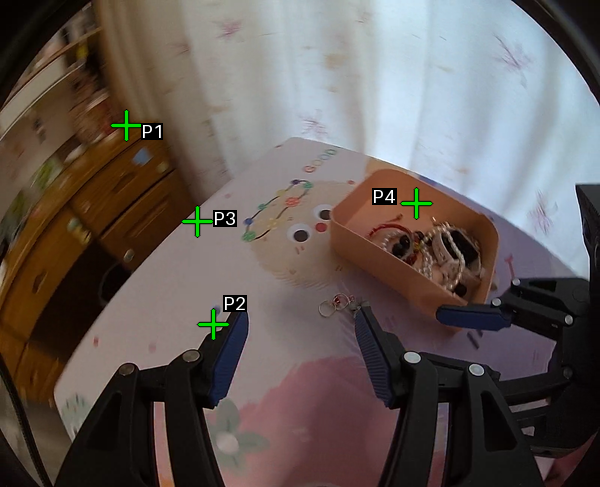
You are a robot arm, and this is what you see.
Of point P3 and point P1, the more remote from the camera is point P1.
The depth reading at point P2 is 218 mm.
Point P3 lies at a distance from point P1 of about 701 mm.
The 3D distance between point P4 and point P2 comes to 284 mm.
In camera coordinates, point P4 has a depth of 270 mm.
